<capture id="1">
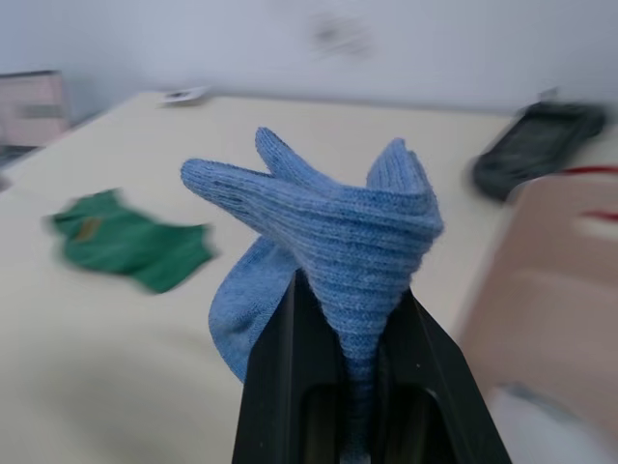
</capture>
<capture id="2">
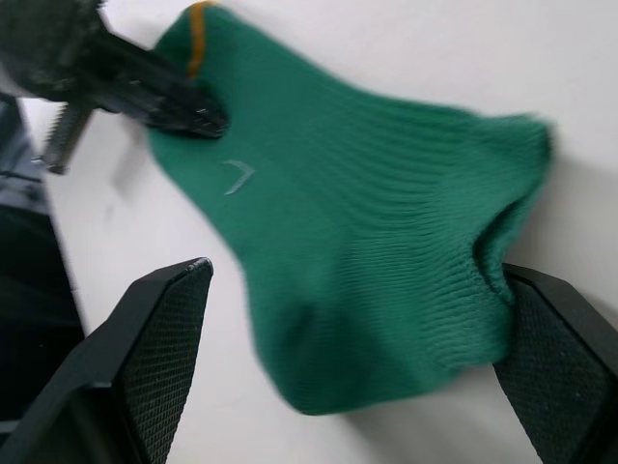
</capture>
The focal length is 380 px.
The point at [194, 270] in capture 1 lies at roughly 426 millimetres from the camera.
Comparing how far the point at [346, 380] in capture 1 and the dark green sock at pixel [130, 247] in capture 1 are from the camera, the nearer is the point at [346, 380] in capture 1.
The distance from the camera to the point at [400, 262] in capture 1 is 61 millimetres.
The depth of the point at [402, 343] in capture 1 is 61 millimetres.
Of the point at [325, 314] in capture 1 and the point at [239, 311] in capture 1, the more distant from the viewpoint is the point at [239, 311] in capture 1.
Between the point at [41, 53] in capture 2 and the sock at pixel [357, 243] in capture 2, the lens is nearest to the sock at pixel [357, 243] in capture 2.
